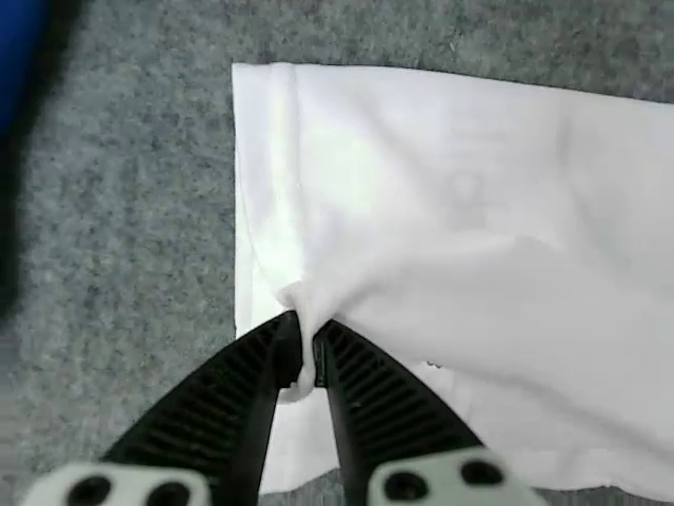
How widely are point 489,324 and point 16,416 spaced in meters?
0.162

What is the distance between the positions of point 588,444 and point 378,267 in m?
0.088

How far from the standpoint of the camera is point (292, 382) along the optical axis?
12.6 cm

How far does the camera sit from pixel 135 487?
0.233 feet

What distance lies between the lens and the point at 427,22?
0.150 metres

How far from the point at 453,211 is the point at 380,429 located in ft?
0.251

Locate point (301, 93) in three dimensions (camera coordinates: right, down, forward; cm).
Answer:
(-0.7, -4.6, 14.3)

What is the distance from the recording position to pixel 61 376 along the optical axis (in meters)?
0.165

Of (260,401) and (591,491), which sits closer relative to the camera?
(260,401)

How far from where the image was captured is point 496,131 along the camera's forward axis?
144mm

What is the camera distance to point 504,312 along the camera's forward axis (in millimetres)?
145

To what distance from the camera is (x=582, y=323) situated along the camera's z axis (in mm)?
146

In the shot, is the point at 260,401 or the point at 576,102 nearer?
the point at 260,401

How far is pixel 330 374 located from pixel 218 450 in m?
0.036

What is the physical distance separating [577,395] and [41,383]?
17.5 centimetres

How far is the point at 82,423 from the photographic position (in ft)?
0.547

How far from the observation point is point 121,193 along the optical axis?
0.512ft

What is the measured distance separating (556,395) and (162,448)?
11.9cm

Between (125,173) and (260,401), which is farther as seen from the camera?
(125,173)

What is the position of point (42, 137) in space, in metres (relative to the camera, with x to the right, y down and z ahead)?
(-0.090, -0.035, 0.154)

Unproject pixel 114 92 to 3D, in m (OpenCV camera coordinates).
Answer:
(-0.066, -0.049, 0.152)
